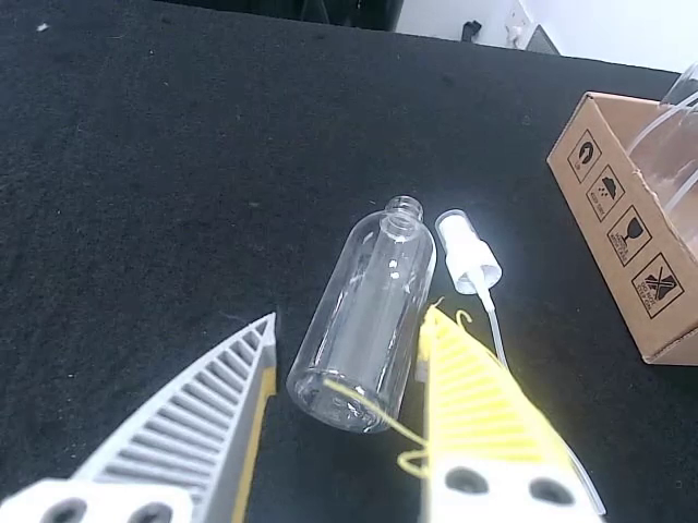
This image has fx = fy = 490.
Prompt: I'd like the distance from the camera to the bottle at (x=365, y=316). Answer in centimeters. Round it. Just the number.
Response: 14

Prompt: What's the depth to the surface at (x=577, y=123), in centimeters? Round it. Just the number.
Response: 33

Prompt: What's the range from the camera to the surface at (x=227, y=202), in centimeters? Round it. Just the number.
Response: 28

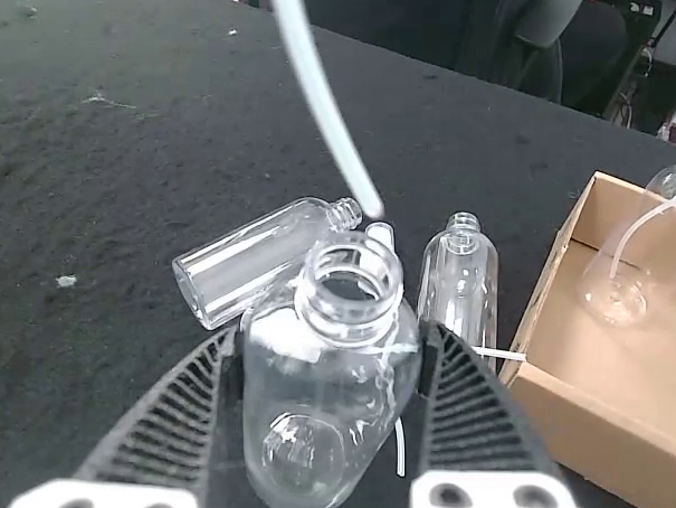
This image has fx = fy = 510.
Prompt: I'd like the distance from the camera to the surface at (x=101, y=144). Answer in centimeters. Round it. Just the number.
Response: 36

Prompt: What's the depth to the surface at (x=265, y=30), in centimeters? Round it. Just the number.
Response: 48

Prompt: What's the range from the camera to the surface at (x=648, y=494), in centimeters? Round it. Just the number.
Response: 22

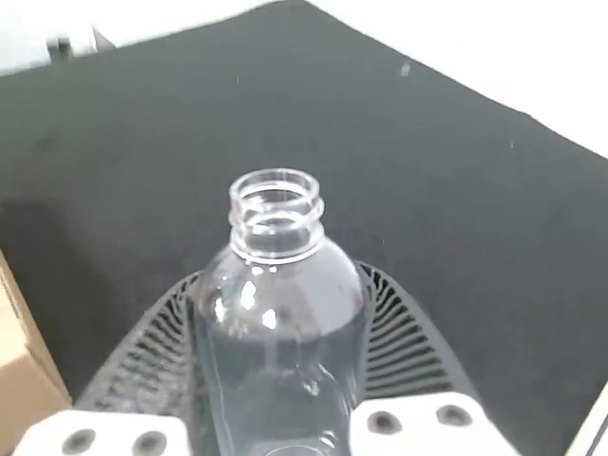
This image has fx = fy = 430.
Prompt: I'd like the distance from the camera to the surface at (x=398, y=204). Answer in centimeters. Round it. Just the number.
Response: 27

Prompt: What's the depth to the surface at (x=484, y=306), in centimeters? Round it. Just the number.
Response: 22

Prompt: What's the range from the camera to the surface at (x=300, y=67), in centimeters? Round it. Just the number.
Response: 39

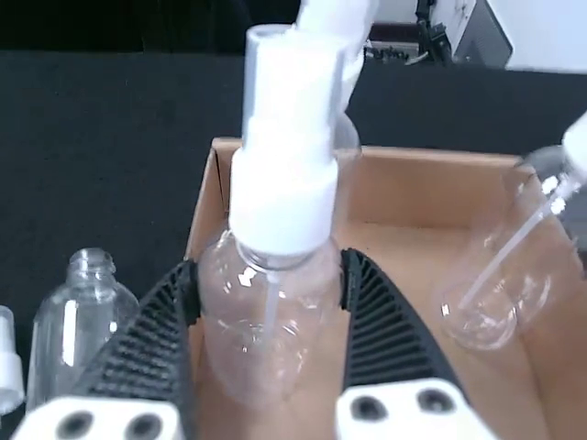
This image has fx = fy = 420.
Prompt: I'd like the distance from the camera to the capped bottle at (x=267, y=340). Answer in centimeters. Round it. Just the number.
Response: 13

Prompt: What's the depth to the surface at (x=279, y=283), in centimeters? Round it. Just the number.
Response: 12

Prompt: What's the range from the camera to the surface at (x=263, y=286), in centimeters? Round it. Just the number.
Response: 12

